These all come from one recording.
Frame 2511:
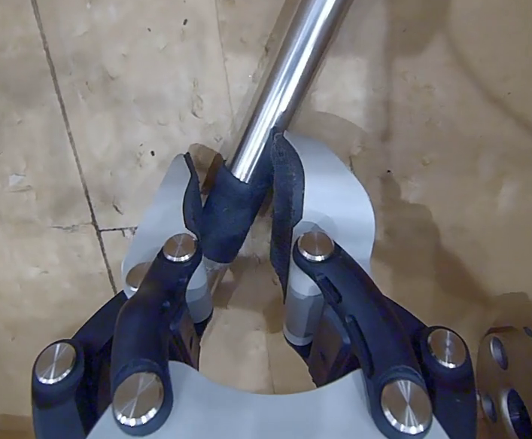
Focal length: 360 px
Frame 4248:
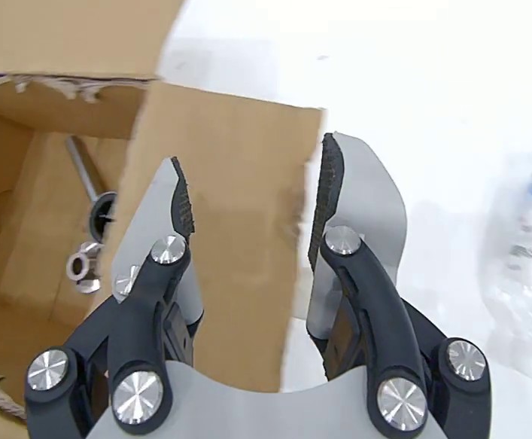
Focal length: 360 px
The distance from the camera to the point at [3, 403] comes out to 26.6 cm.
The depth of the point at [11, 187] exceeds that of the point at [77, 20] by 19.5 cm.
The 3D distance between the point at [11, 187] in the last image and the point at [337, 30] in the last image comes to 44.5 cm.
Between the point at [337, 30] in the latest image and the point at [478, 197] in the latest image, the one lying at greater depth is the point at [337, 30] in the latest image.
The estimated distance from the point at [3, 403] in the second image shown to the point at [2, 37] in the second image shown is 28.6 cm.
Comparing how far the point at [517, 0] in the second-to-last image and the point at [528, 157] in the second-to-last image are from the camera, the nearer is the point at [517, 0] in the second-to-last image.
